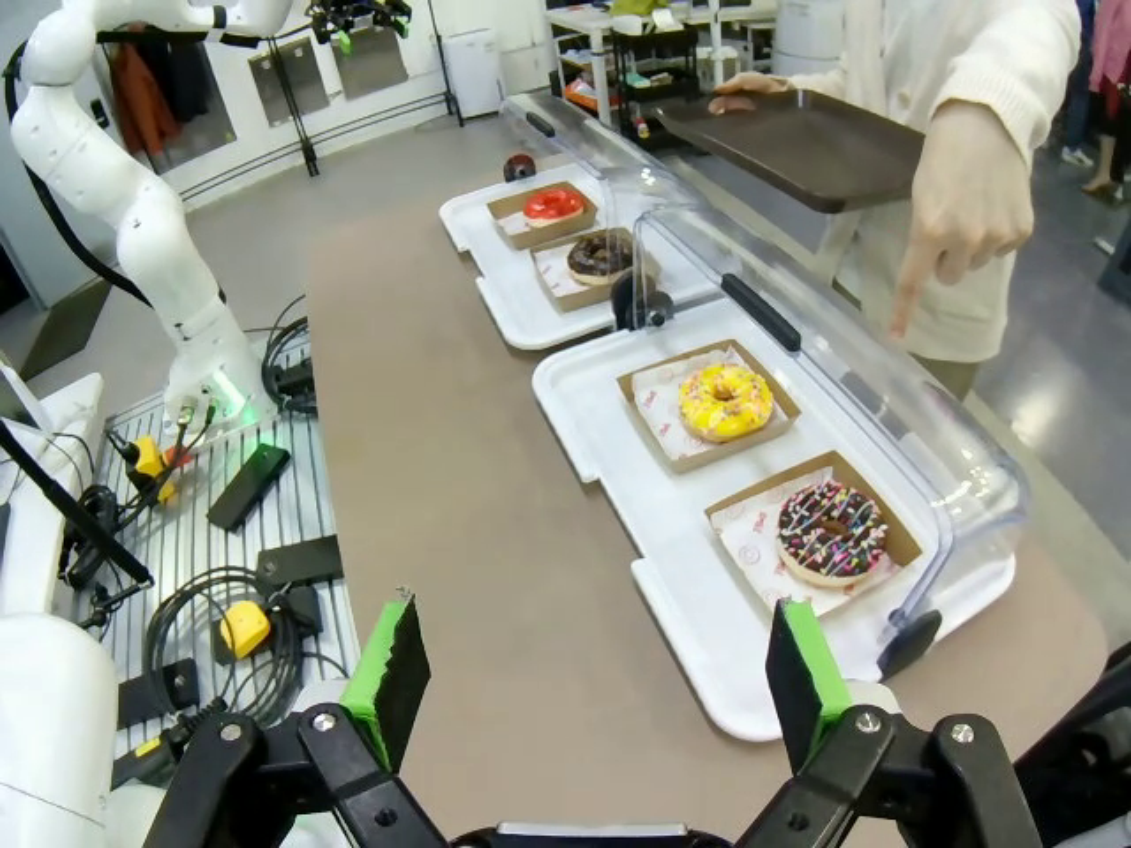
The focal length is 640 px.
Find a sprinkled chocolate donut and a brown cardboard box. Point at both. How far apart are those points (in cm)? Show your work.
Sprinkled chocolate donut: at (831, 525), depth ≈ 51.1 cm
Brown cardboard box: at (771, 431), depth ≈ 60.3 cm
Difference across the image ≈ 8.5 cm
Depth difference = 60.3 - 51.1 = 9.2 cm
Distance = √(difference across the image² + depth difference²) = √(8.5² + 9.2²) = 12.5 cm
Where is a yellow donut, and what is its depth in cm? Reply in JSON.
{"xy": [725, 398], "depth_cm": 63.5}
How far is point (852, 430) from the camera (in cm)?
60.6
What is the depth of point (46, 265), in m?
3.084
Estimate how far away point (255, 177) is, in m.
3.770
